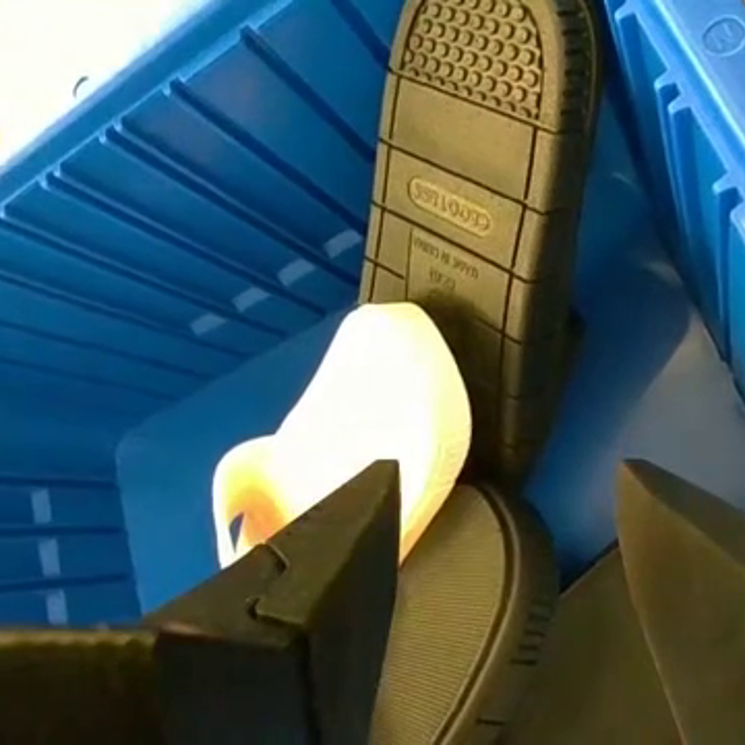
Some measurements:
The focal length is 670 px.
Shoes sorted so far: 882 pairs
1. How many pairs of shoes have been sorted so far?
So far, 882 pairs of shoes have been sorted.
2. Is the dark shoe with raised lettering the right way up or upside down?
Upside down
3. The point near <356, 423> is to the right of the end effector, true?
nope
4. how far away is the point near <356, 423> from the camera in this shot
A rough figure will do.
About 0.27 metres.
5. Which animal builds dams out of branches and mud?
A beaver
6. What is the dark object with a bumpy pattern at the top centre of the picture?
The sole of a slide
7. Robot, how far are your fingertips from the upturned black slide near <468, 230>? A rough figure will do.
That's about 0.14 metres.
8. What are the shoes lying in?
A blue plastic crate
